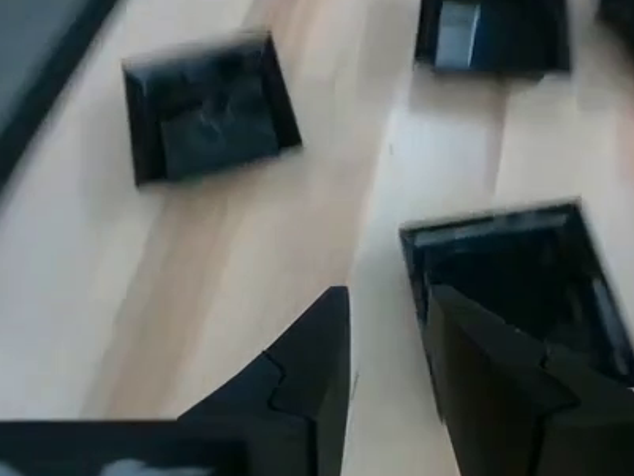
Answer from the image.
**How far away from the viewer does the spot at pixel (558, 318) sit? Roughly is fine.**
It's 0.16 metres away.

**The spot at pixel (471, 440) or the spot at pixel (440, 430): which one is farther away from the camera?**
the spot at pixel (440, 430)

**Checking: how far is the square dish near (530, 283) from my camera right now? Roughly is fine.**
Roughly 0.17 metres.

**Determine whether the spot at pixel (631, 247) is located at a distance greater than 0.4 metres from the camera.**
no

